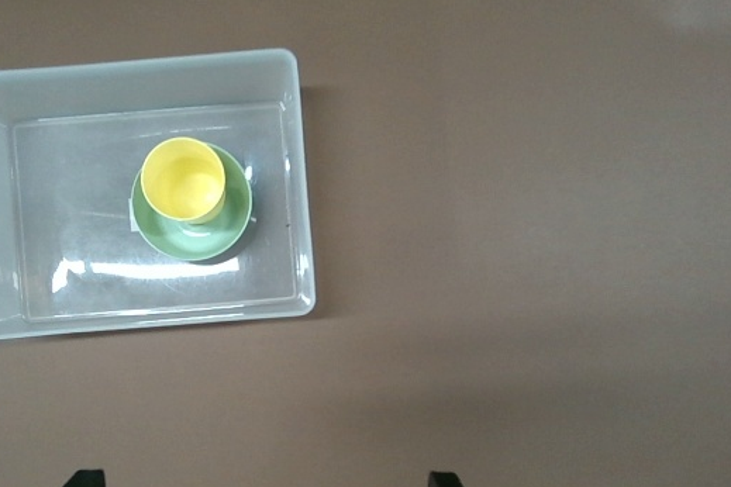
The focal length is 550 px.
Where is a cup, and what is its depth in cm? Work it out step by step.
Pixel: (182, 173)
Edge pixels: (183, 137), (183, 221)
Span in the image = 221 − 137 = 84 px
Physical span ≈ 7.4 cm
Distance from the camera = focal length × physical span / span in the image = 550 × 7.4 / 84 = 48.5 cm
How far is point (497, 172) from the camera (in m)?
0.591
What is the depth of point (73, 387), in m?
0.579
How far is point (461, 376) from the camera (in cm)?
58.7
